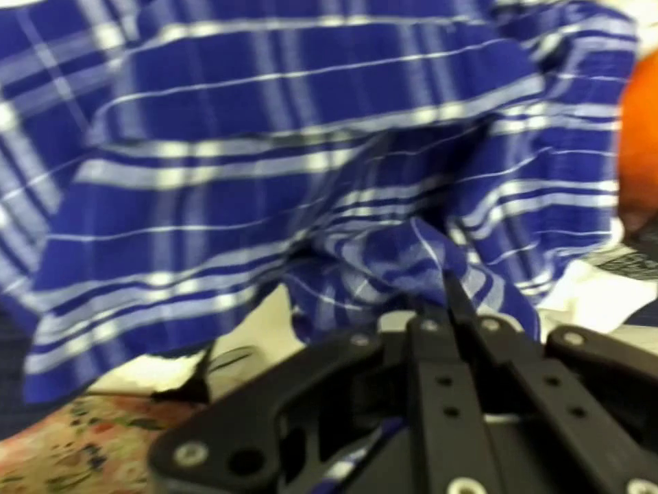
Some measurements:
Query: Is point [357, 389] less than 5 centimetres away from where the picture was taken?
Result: No
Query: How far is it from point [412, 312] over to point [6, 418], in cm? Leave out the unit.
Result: 28.2
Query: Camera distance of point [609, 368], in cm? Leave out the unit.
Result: 10.9
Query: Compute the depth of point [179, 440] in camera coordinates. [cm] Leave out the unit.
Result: 8.9
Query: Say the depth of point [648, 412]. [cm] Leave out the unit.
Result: 10.4
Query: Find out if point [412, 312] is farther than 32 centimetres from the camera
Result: No
